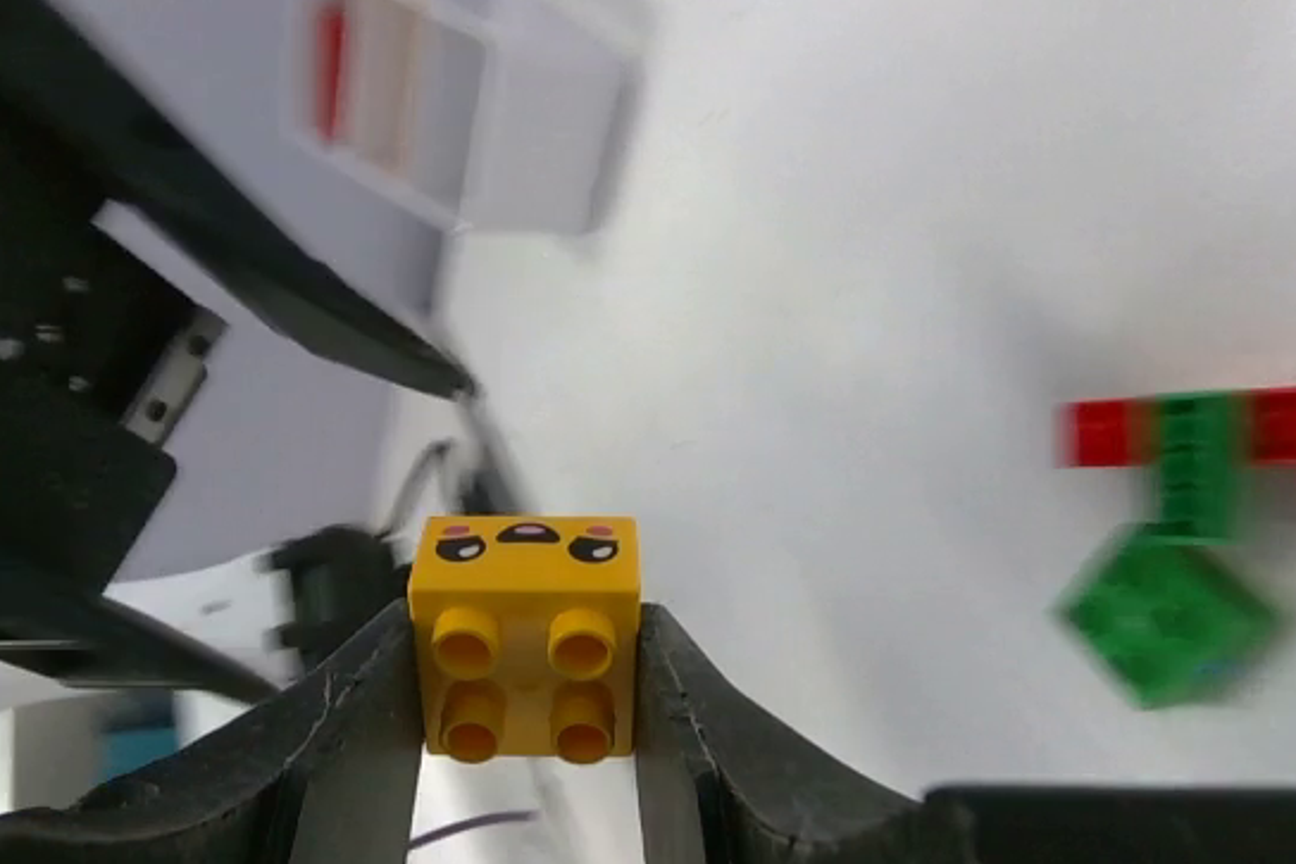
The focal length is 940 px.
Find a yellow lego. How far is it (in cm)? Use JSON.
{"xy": [522, 603], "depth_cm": 12.5}
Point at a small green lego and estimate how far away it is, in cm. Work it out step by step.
Pixel: (1161, 612)
Endpoints: (1114, 669), (1221, 562)
Apparent size = sqrt((1221 - 1114)^2 + (669 - 562)^2) = 151 px
Actual size: about 3.4 cm
Distance = focal length * actual size / apparent size = 940 * 3.4 / 151 = 21.2 cm
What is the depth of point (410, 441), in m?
0.879
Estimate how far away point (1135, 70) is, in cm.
22.8
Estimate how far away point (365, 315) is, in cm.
19.1
